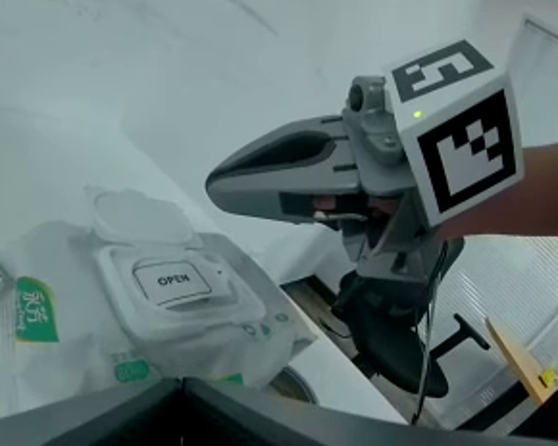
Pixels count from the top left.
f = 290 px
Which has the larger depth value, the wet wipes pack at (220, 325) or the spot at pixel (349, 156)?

spot at pixel (349, 156)

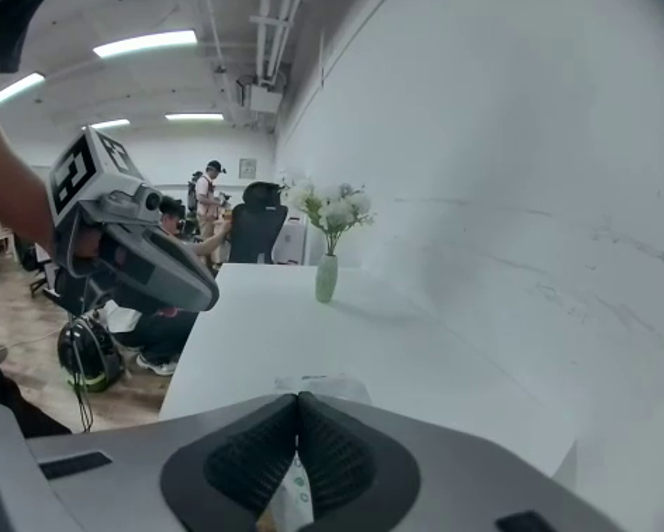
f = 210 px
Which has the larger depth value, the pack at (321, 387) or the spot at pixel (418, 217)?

spot at pixel (418, 217)

